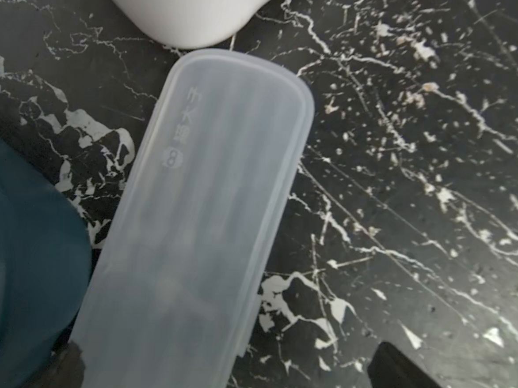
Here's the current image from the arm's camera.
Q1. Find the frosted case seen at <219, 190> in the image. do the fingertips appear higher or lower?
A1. lower

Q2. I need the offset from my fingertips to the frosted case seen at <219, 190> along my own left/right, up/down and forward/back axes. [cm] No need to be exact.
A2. left 1, then up 2, then forward 7

